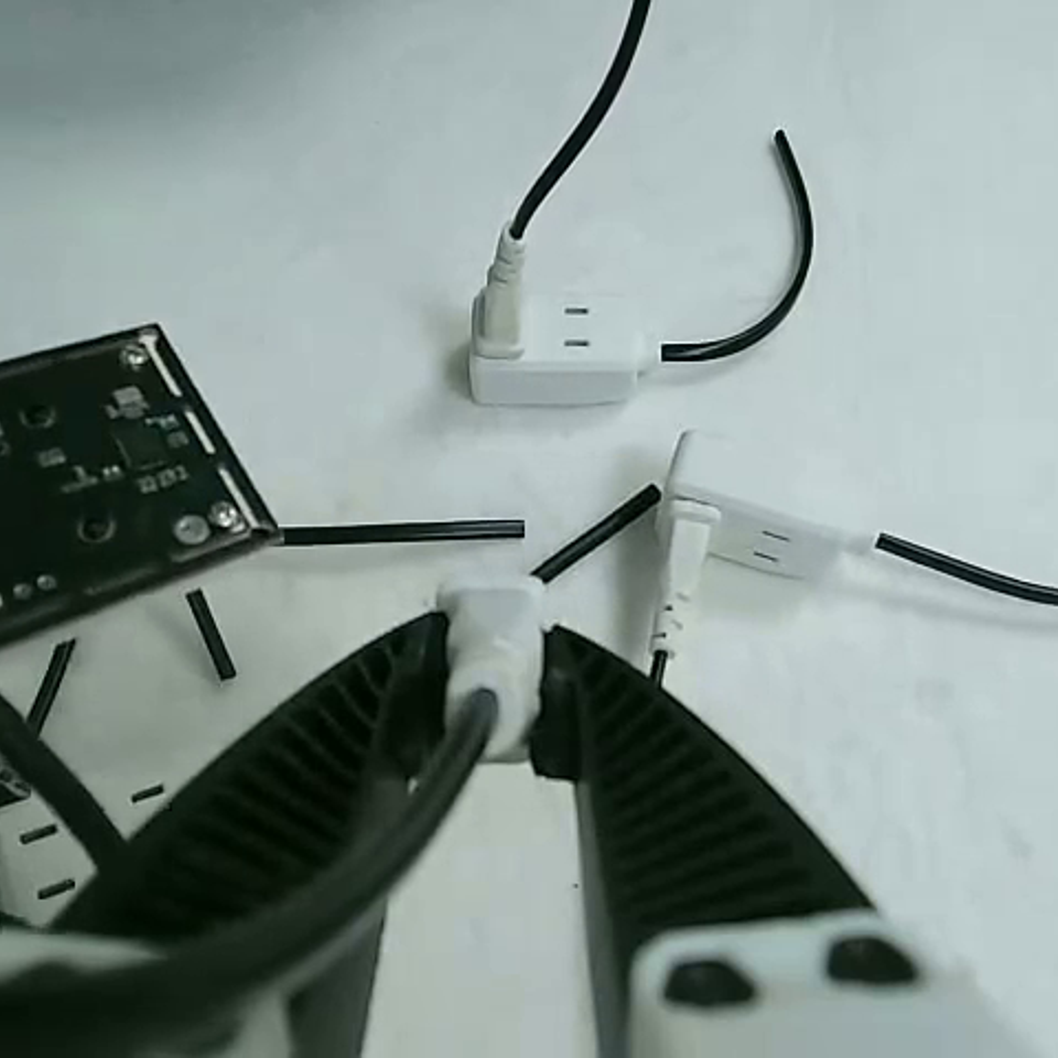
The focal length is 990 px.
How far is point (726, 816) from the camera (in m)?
0.097
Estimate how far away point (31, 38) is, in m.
0.402
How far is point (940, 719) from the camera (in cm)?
25.6
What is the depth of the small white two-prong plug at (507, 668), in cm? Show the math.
True size ≈ 1.2 cm
Opposite edges: (450, 668), (541, 668)
Apparent size = 541 − 450 = 91 px
Distance = focal length × true size / apparent size = 990 × 1.2 / 91 = 13.1 cm
